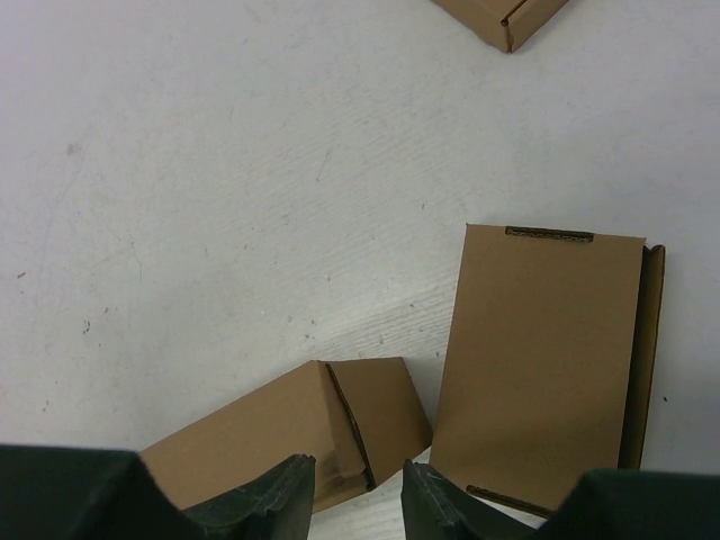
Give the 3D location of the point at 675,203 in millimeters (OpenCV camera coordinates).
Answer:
(144, -30, 198)

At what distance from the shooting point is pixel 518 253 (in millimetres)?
188

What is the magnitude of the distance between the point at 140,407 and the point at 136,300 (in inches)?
3.07

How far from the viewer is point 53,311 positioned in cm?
35.8

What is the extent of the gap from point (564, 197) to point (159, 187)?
26.4 centimetres

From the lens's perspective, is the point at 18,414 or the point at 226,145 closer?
the point at 226,145

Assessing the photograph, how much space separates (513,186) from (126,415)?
1.018ft

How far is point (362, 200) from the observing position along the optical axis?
0.840 feet

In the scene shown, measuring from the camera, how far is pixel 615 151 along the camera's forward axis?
20.7cm

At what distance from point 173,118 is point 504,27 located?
0.739ft

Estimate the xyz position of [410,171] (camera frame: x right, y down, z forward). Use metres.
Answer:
(0.029, -0.054, 0.246)

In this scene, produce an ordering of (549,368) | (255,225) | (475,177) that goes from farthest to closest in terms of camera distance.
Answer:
(255,225) → (475,177) → (549,368)

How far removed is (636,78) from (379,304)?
168mm

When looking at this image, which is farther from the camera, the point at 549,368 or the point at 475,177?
the point at 475,177

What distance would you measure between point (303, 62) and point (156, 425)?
0.267 m

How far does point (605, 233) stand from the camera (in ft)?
0.681

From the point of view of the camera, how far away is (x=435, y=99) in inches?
9.46

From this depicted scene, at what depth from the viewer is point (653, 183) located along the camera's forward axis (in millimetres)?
202

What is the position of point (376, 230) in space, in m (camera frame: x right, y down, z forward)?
(0.011, -0.022, 0.253)

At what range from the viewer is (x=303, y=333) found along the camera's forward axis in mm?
270

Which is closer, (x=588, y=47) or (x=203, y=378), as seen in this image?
(x=588, y=47)

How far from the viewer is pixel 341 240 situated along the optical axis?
0.856ft

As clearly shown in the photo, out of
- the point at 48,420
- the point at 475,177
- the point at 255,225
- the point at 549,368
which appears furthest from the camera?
the point at 48,420
